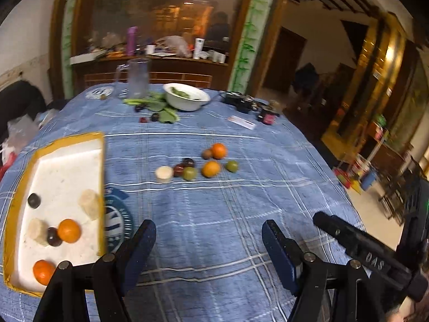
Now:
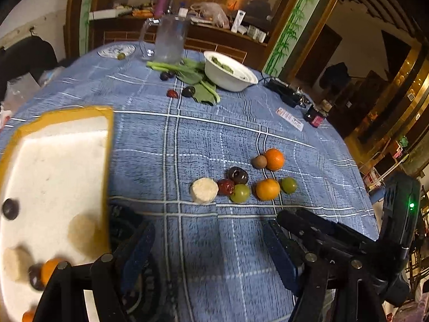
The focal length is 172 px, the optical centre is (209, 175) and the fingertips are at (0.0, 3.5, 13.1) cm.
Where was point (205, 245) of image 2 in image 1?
[165, 206]
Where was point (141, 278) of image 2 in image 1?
[123, 224]
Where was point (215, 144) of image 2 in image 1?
[173, 147]
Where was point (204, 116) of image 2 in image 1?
[164, 130]
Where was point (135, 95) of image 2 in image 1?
[117, 124]
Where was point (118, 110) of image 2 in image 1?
[107, 134]
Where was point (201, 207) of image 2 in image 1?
[163, 184]
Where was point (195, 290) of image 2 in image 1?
[159, 233]
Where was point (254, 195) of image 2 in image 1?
[202, 175]
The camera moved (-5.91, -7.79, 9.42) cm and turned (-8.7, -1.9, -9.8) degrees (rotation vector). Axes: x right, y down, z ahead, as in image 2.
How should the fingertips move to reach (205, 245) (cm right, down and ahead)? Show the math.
Match in image 1: (165, 206)
Lens distortion: small
With the camera's turn undone = (165, 206) rotated by (8.7, 1.9, 9.8) degrees = (169, 172)
Parallax in y = 172 - 245 = -73 px
Pixels from centre = 172 - 175 = -3 px
Depth = (focal length * move down - pixels from centre * move ahead) / parallax = (172 * (-7.79) - (-3) * 9.42) / (-73) = (-1339.88 - (-28.26)) / (-73) = -1311.62 / (-73) = 18.0 cm
Right of the camera ~ -0.4 cm
Down from the camera ~ 7.7 cm
From the fingertips = (right, down, depth) - fingertips = (-0.4, 7.7, 18.0) - (0.0, 3.5, 13.1) = (-0.4, 4.2, 4.9) cm
Between the fingers? no
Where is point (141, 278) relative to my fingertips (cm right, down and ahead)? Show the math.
Match in image 1: (123, 224)
Lens distortion: too large to triangulate
Depth ~ 12.9 cm
Right of the camera ~ -6.2 cm
Down from the camera ~ 9.4 cm
From the fingertips = (right, down, depth) - fingertips = (-6.2, 9.4, 12.9) - (0.0, 3.5, 13.1) = (-6.2, 5.9, -0.2) cm
Between the fingers? no
